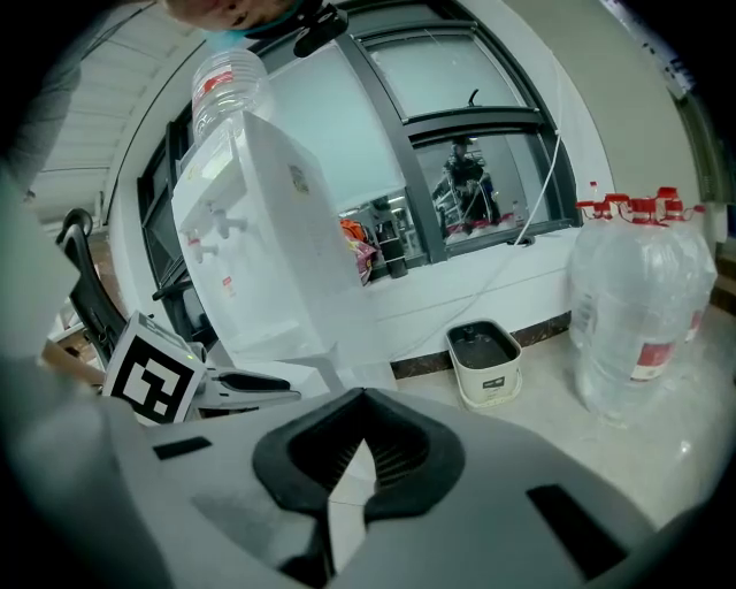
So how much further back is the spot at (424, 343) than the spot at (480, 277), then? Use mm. approx. 93 mm
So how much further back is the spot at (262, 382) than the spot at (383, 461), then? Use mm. approx. 116 mm
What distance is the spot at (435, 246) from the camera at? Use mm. approx. 721 mm
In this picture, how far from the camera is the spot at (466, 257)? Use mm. approx. 695 mm
